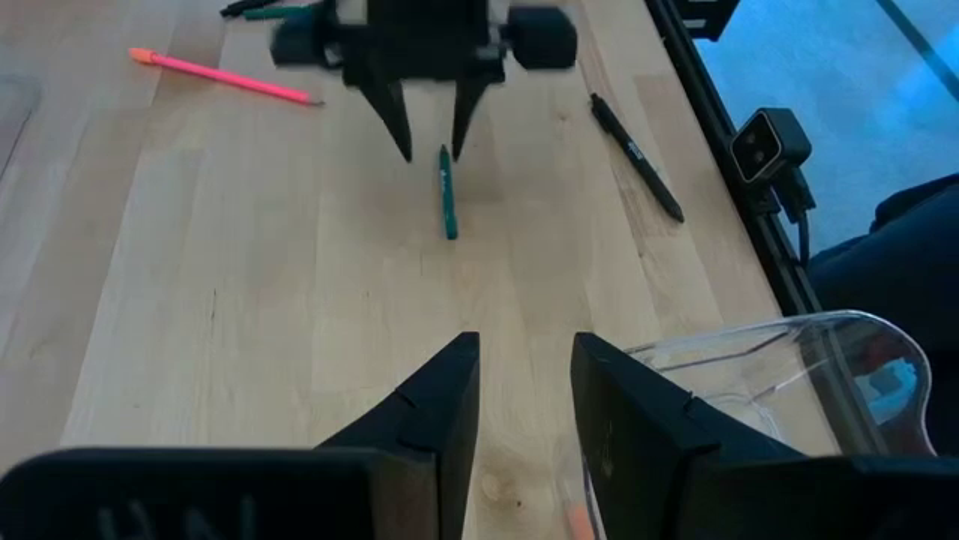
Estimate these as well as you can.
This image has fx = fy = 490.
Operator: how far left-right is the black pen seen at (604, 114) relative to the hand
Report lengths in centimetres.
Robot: Right 9.5 centimetres.
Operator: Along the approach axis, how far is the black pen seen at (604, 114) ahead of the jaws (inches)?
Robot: 13.9 inches.
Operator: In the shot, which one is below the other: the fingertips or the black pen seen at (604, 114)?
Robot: The fingertips.
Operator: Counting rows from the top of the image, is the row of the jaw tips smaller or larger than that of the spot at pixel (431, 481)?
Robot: Smaller.
